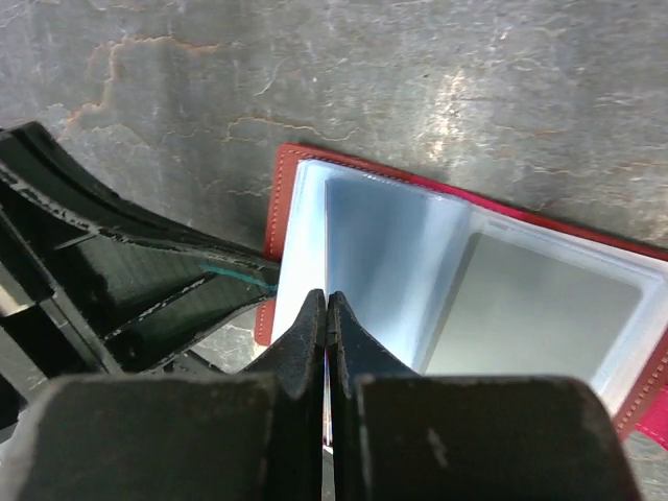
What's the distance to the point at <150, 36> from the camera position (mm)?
About 206mm.
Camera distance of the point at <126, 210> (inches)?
About 6.6in.
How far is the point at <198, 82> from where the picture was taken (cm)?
About 19.9cm.
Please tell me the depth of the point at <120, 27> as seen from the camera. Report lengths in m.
About 0.215m.
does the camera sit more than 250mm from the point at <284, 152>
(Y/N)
N.
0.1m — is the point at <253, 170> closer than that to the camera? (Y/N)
N.
